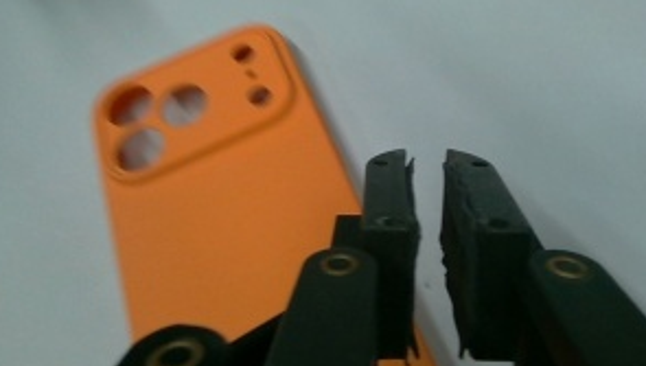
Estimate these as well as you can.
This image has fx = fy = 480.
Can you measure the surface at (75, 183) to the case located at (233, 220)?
72 mm
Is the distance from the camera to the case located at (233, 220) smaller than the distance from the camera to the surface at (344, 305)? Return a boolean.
false
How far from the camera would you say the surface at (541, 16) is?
160 mm
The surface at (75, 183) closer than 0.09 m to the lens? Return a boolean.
false
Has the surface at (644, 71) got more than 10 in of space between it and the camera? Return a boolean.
false
